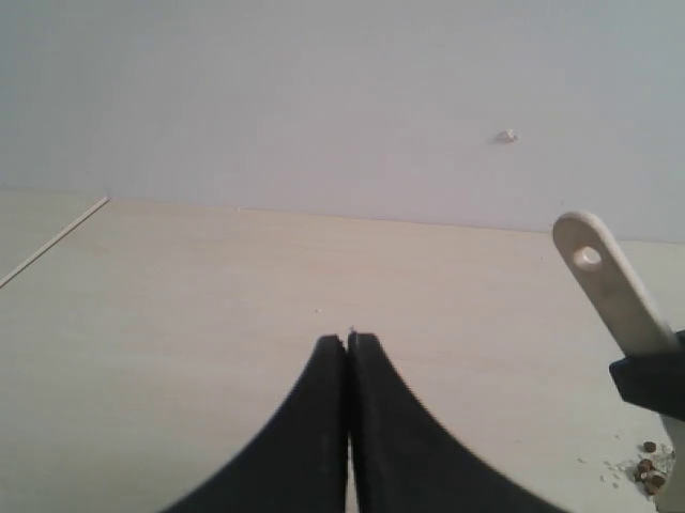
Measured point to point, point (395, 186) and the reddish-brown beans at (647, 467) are 407 millimeters apart.
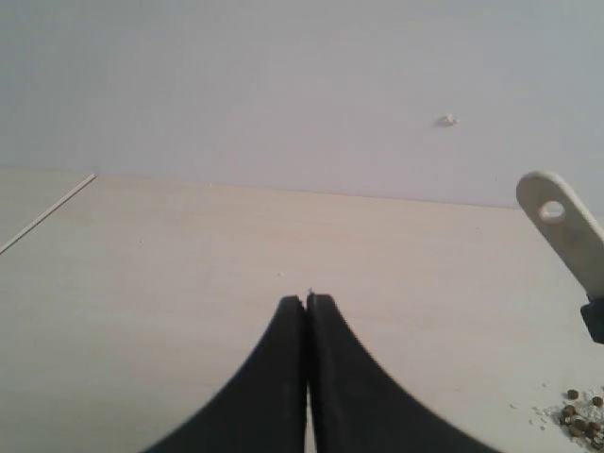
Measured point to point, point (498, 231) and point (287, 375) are 604 millimeters apart.
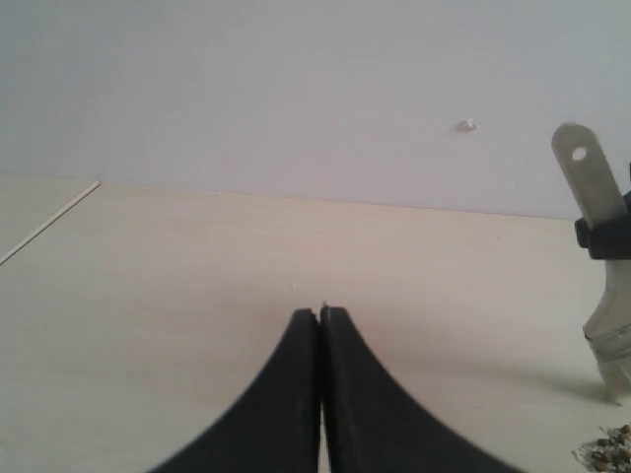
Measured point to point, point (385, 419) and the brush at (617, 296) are 298 millimeters apart.
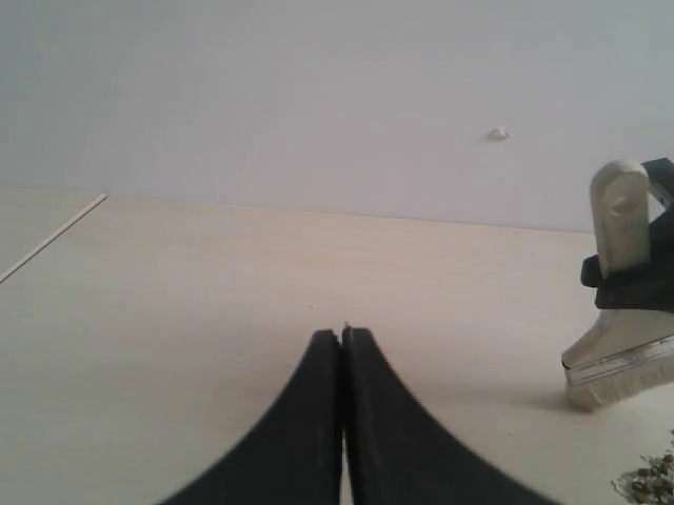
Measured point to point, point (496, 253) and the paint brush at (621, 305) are 324 millimeters apart.
